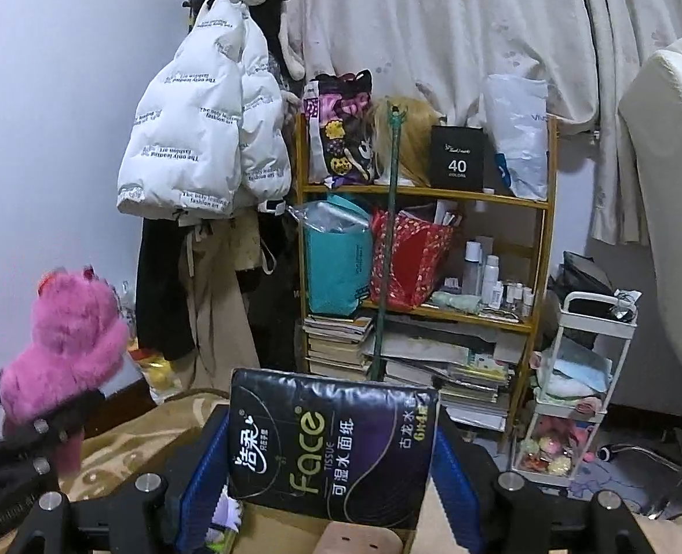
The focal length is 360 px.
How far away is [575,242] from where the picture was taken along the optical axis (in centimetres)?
96.4

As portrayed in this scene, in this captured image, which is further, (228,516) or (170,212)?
(170,212)

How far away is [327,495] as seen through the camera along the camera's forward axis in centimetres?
9.1

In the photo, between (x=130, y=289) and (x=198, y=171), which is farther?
(x=130, y=289)

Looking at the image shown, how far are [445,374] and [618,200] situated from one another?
74.5 cm

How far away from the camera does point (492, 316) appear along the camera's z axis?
35.13 inches

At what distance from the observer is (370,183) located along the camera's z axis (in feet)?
3.199

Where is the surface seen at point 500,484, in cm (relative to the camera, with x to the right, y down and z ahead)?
(3.8, 4.7, 6.7)

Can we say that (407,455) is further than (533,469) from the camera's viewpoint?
No

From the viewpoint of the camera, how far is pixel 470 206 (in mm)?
1109

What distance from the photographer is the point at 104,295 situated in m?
0.159

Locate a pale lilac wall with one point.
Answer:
(13, 109)

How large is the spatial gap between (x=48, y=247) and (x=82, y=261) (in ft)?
0.442

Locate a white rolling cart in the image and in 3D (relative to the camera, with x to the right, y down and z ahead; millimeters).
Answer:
(586, 306), at (534, 47, 642)

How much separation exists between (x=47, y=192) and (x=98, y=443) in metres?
0.845

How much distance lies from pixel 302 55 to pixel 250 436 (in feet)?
4.171

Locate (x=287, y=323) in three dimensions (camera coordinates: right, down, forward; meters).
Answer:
(-0.179, 0.153, 1.171)

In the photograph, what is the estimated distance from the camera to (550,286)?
0.755 metres

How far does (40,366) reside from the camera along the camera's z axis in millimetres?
128
